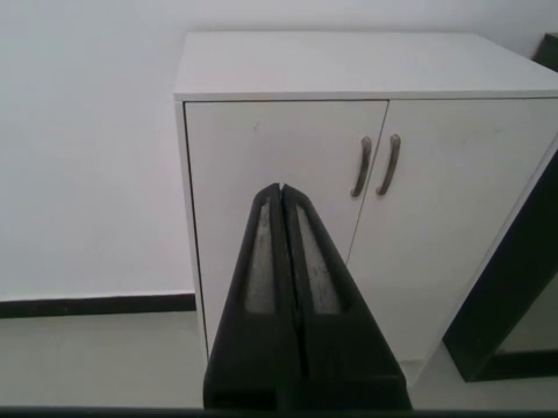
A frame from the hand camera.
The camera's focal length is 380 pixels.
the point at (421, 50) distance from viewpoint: 58.3 cm
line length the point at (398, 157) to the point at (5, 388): 103.7 cm
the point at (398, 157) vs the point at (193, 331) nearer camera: the point at (398, 157)
